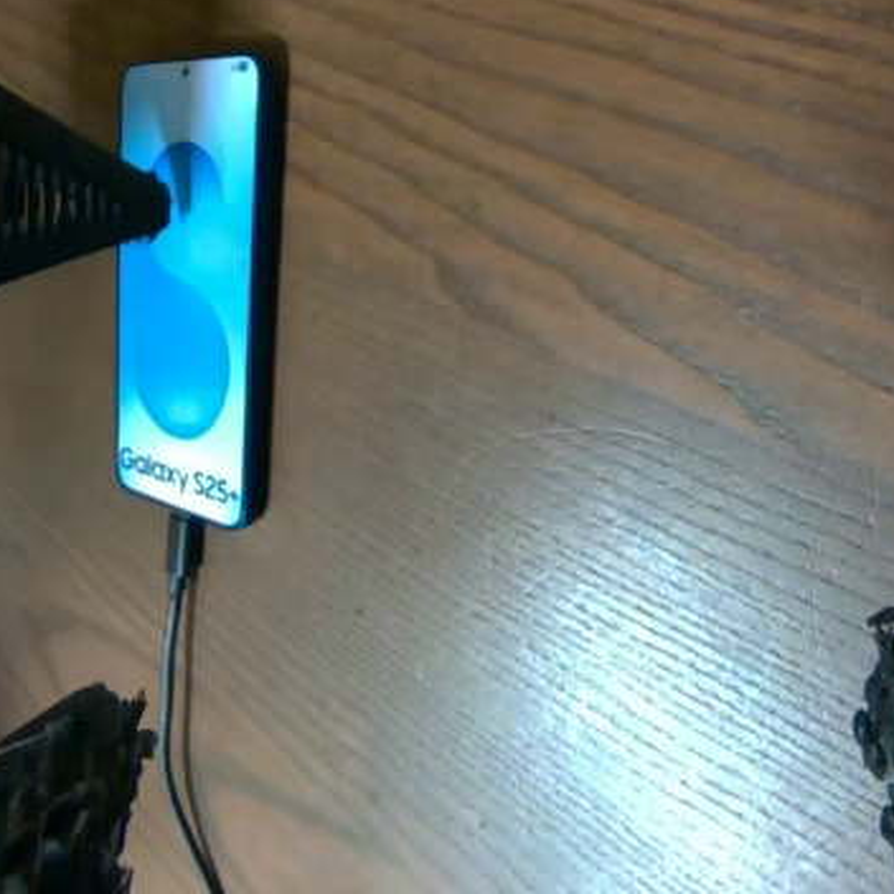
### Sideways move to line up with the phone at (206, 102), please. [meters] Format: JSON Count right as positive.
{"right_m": -0.086}

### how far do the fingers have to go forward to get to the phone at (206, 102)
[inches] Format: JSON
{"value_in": 8.4}

